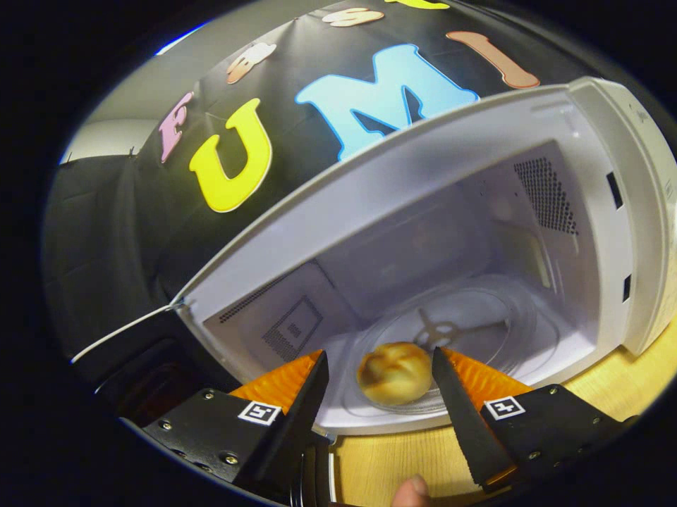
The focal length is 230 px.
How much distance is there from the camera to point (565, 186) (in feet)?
0.243

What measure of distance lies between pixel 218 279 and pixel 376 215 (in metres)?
0.098

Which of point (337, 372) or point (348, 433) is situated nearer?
point (348, 433)

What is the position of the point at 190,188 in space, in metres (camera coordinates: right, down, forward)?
(-0.472, -0.231, 0.582)

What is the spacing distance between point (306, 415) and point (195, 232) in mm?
686

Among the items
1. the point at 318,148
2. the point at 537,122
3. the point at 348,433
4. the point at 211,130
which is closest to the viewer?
the point at 537,122

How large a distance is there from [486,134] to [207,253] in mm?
700

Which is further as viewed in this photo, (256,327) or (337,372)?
(337,372)

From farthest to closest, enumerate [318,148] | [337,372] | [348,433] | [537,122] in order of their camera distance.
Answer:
[318,148]
[337,372]
[348,433]
[537,122]

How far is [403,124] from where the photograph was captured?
369 millimetres

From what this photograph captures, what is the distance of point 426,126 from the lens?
2.86 inches

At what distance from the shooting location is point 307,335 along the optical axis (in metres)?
0.237

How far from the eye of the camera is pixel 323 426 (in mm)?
155

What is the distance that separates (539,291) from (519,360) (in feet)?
0.287

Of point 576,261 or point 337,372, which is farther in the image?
point 337,372

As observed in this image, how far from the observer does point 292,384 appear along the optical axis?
0.099m

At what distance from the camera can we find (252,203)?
0.520 metres

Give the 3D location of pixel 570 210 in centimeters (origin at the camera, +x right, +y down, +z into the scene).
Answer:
(13.0, -3.1, 7.9)

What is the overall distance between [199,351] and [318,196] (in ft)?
2.890

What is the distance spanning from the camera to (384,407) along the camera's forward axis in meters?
0.156

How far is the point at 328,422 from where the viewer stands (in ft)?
0.524

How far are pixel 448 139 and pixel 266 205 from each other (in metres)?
0.490

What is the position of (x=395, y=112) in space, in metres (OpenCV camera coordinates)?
(0.097, -0.324, 0.366)
